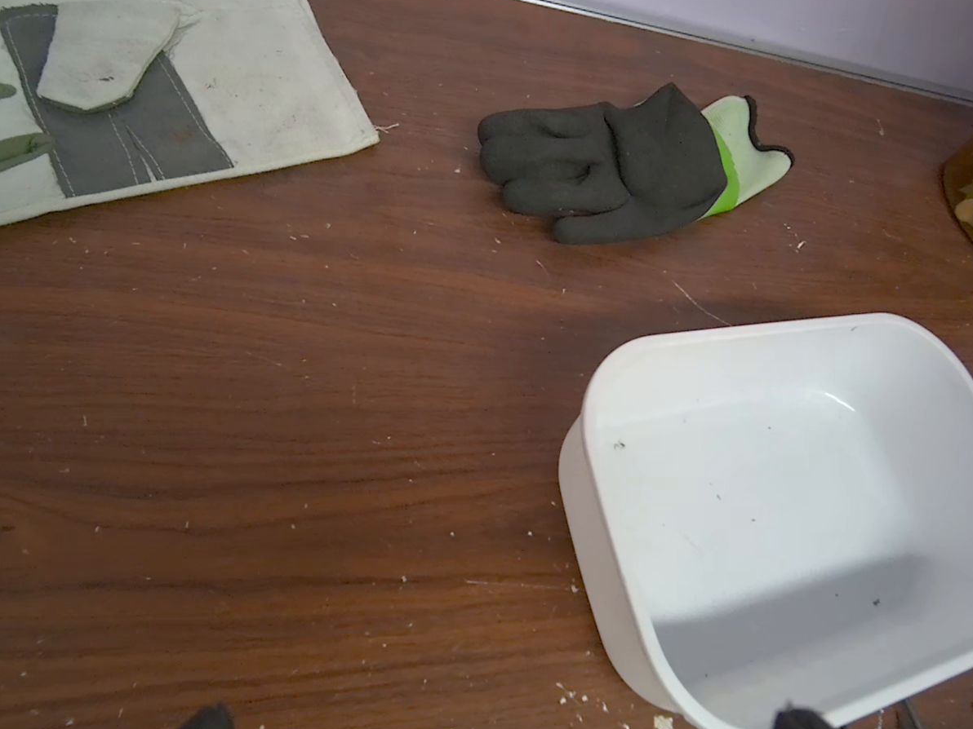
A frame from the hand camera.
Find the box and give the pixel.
797,520

